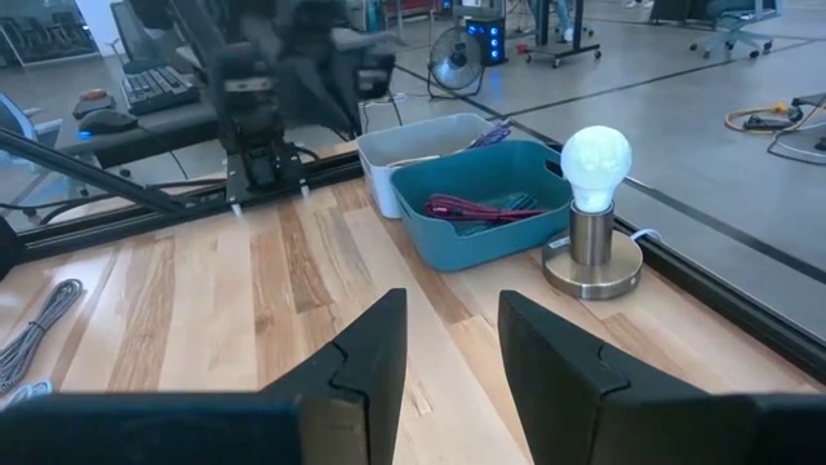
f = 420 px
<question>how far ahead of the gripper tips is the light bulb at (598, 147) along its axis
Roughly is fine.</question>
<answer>Roughly 26 centimetres</answer>
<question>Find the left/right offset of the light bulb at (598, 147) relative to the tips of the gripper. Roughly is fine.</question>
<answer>14 centimetres to the right</answer>
